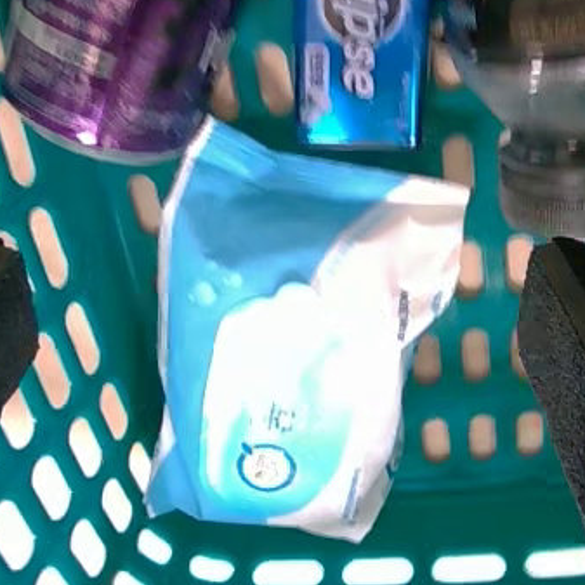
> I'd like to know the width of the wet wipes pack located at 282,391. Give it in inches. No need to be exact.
3 inches
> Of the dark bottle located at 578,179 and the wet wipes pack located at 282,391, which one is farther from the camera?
The wet wipes pack
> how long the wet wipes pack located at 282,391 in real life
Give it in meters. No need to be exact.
0.12 meters
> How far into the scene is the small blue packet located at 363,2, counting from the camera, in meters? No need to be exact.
0.19 meters
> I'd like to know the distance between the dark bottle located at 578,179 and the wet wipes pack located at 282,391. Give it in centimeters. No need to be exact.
10 centimeters
